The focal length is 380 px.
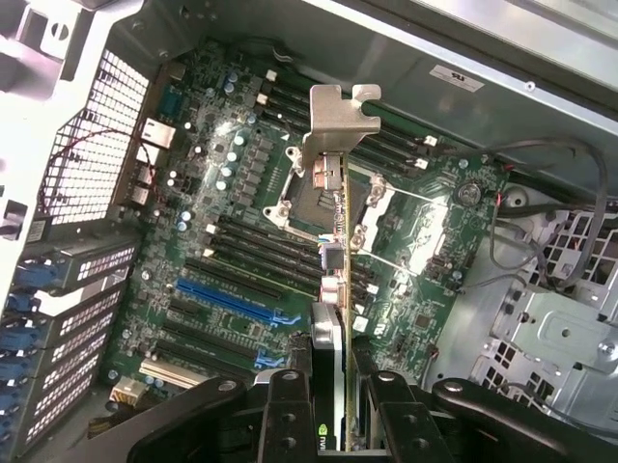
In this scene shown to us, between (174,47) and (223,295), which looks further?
(223,295)

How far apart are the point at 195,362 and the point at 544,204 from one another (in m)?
0.365

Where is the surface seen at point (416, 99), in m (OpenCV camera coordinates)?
(0.082, -0.104, 0.287)

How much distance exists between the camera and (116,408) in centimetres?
33.5

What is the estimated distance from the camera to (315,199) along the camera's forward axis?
13.23 inches

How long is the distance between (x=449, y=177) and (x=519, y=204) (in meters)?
0.083

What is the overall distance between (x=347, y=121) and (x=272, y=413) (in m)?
0.096

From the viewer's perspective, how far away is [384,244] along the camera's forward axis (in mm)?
342

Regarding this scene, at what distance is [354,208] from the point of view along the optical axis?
338 millimetres

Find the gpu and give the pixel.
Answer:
(330,327)

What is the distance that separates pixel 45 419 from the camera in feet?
0.894

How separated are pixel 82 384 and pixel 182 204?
17.6cm

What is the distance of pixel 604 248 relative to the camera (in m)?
0.296

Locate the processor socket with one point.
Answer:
(313, 189)

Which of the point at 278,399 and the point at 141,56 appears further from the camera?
the point at 141,56

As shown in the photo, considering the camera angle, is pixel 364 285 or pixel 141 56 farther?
pixel 364 285

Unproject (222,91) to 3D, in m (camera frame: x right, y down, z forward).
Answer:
(-0.073, -0.125, 0.325)

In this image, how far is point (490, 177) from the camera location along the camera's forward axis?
341 millimetres

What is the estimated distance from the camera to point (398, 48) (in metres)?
0.213
